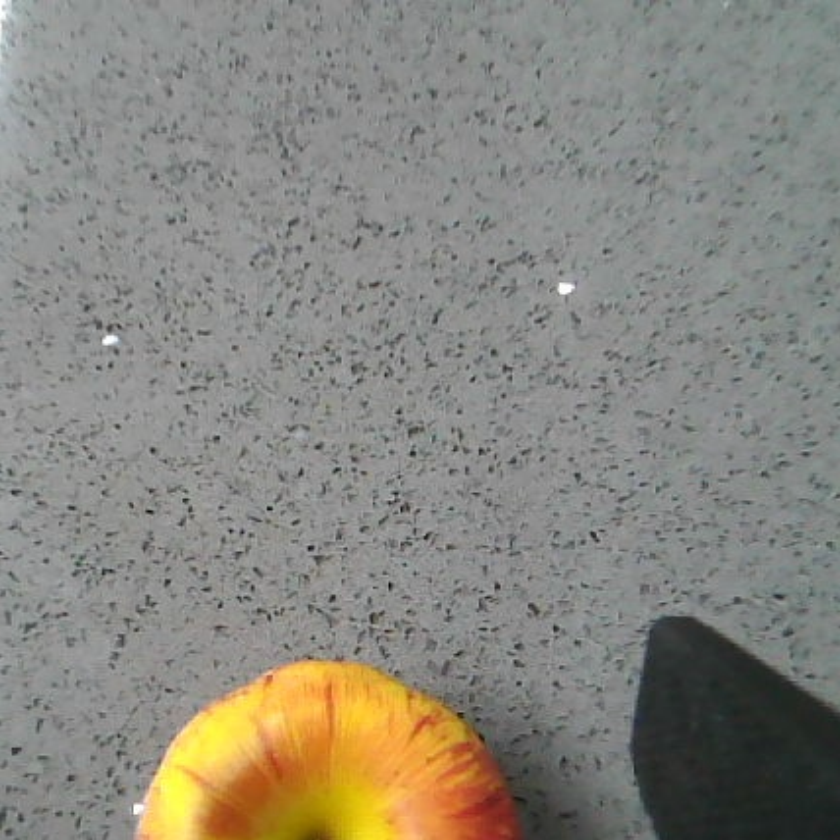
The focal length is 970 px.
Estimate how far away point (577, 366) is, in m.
0.272
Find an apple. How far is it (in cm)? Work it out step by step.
Position in the image: (328, 809)
Opposite edges: (144, 800), (513, 800)
Apparent span = 513 - 144 = 369 px
Actual span ≈ 6.6 cm
Distance from the camera = focal length × actual span / apparent span = 970 × 6.6 / 369 = 17.3 cm
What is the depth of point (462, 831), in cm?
16.4
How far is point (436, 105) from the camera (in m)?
0.313
